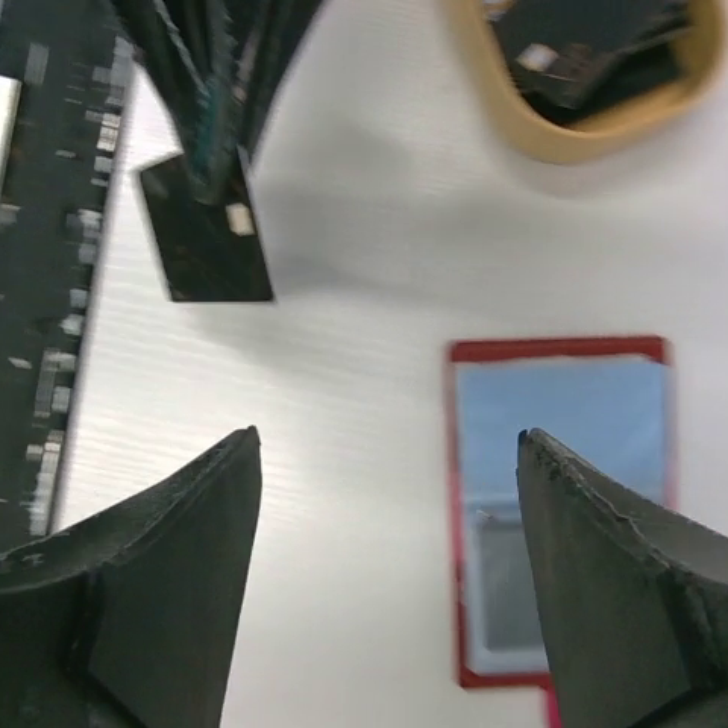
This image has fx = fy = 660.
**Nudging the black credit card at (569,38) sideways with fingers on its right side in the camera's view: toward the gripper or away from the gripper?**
Toward the gripper

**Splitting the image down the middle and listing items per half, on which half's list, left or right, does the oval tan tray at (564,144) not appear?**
Left

